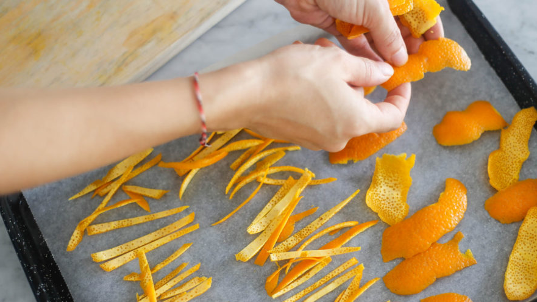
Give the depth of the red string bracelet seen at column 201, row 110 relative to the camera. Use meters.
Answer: roughly 0.564 m
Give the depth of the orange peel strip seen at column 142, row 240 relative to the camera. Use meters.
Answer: roughly 0.658 m
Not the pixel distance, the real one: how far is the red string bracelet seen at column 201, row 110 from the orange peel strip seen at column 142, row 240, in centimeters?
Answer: roughly 14.7 cm
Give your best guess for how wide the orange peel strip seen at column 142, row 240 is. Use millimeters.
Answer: roughly 6 mm
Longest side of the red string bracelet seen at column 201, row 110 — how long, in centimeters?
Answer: roughly 5.2 cm
